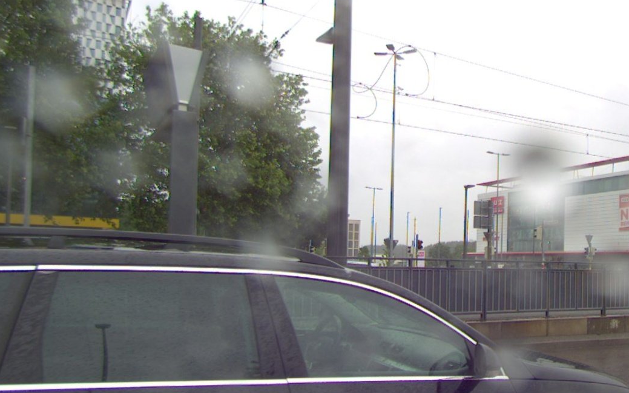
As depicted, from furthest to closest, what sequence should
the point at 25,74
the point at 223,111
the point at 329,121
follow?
the point at 223,111, the point at 329,121, the point at 25,74

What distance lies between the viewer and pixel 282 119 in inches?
1660

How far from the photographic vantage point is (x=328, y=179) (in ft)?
29.7

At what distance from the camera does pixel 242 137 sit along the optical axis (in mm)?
37333

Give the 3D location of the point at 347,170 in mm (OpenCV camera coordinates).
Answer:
(506, -369, 8962)

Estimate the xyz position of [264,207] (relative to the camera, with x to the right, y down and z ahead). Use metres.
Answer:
(-2.91, 0.70, 37.39)

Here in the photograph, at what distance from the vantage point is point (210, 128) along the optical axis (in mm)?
37266

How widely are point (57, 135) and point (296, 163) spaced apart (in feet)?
43.2

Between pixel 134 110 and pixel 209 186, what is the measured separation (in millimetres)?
7300

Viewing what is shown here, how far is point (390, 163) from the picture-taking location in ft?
118

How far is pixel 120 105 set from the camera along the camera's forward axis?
39.6 metres

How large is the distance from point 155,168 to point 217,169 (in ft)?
11.2

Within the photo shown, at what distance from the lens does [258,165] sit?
36.1 m

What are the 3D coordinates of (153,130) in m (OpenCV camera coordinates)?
(-2.28, -0.89, 9.24)

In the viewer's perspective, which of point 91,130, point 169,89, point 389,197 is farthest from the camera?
point 389,197

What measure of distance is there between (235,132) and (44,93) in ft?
33.9

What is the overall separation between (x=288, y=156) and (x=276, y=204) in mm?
3573

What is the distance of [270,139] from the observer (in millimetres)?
38461

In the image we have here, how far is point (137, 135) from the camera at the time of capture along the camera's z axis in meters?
39.1

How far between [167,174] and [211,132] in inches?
1150

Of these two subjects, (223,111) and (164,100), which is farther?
(223,111)

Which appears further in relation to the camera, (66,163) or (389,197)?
(389,197)

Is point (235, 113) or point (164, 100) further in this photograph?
point (235, 113)
